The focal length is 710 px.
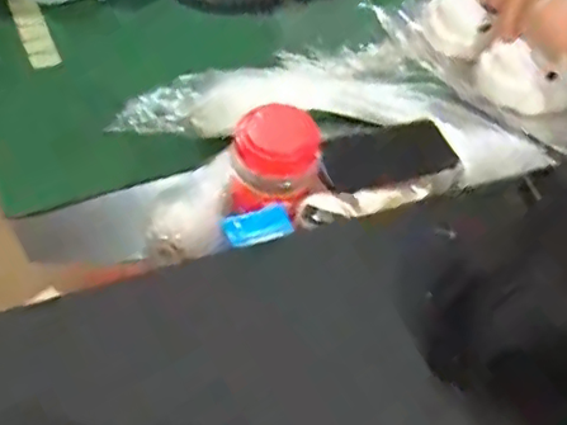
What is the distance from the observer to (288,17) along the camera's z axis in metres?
1.187

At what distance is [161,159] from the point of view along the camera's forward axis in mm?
848

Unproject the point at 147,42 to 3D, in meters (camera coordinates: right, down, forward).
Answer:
(-0.220, -0.275, 1.145)

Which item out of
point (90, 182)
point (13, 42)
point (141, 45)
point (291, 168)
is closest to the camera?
point (291, 168)

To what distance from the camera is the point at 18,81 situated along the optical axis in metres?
0.953

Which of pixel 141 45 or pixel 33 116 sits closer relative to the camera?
pixel 33 116

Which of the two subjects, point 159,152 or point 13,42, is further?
point 13,42

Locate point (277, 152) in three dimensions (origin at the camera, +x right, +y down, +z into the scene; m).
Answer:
(-0.007, -0.063, 0.752)

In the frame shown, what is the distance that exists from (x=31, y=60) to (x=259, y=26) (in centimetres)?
39.3

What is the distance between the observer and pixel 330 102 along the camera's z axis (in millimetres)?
954

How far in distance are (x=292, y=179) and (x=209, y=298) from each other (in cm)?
15.6

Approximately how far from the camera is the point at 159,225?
0.744m

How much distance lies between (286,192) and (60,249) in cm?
28.3

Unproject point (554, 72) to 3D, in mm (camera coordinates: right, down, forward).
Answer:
(359, -185, 956)

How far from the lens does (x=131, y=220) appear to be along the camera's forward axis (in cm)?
77.8

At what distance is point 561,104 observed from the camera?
3.172 ft

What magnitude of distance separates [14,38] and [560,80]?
2.411ft

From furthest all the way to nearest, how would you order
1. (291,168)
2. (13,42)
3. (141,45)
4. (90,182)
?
(141,45), (13,42), (90,182), (291,168)

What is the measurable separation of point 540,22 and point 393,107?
0.213 meters

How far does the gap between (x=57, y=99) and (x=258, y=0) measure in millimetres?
375

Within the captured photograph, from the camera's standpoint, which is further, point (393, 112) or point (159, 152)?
point (393, 112)

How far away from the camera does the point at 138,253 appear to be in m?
0.754

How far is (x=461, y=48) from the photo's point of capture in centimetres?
102.4
